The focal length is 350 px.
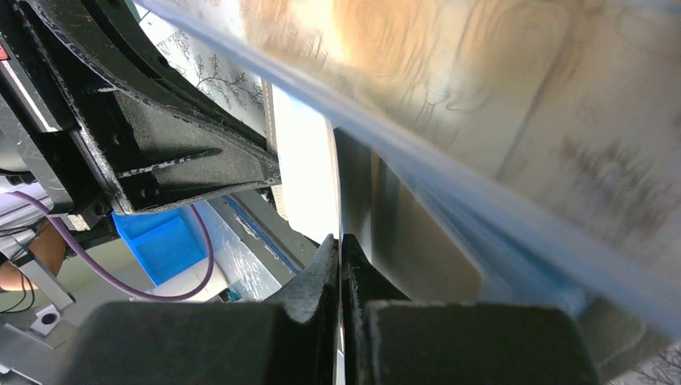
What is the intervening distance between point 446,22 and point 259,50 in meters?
0.101

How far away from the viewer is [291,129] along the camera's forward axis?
0.155 m

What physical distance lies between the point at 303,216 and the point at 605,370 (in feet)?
0.442

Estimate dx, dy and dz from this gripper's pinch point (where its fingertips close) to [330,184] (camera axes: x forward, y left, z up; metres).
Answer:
(0.006, 0.005, 0.024)

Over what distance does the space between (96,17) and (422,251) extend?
0.172 meters

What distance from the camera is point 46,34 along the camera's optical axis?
133 mm

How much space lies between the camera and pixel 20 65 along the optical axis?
128mm

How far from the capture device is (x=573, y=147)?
7.6 cm

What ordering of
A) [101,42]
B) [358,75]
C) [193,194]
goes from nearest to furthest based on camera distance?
1. [358,75]
2. [101,42]
3. [193,194]

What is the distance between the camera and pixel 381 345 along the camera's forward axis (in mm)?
32

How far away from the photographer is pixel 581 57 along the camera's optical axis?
0.067 meters

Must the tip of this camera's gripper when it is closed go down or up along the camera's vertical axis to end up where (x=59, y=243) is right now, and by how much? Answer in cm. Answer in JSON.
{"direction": "down", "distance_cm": 9.3}

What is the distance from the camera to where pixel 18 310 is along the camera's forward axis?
72.8cm

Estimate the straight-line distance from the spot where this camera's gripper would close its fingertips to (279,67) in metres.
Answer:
0.080

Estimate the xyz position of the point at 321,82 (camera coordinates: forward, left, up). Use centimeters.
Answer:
(13.4, 0.9, 4.4)

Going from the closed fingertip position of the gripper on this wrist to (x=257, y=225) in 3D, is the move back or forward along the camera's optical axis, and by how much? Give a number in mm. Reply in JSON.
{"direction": "forward", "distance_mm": 164}

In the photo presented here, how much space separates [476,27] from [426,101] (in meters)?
0.025

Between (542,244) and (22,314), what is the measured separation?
99.9cm

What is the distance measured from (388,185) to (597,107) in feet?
0.245

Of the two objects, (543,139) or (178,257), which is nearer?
(543,139)

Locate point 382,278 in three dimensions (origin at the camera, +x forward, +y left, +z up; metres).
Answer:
(0.094, -0.011, -0.022)

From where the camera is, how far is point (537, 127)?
80 mm

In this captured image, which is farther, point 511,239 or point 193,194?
point 193,194

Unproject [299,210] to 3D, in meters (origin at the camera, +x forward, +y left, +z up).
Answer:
(0.184, 0.024, -0.007)

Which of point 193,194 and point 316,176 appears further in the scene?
point 193,194

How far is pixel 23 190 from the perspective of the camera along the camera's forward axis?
0.373 meters

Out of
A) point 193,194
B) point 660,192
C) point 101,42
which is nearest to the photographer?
point 660,192
